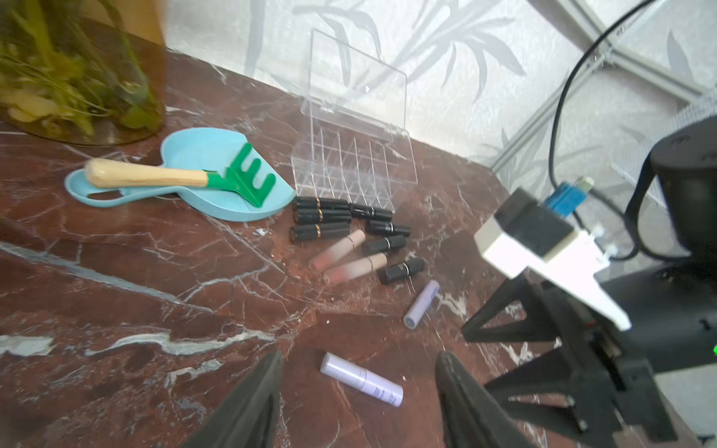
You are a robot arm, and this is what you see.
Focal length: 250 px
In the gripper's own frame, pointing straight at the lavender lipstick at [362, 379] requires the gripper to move down.
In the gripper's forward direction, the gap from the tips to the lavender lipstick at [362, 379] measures 84 mm.
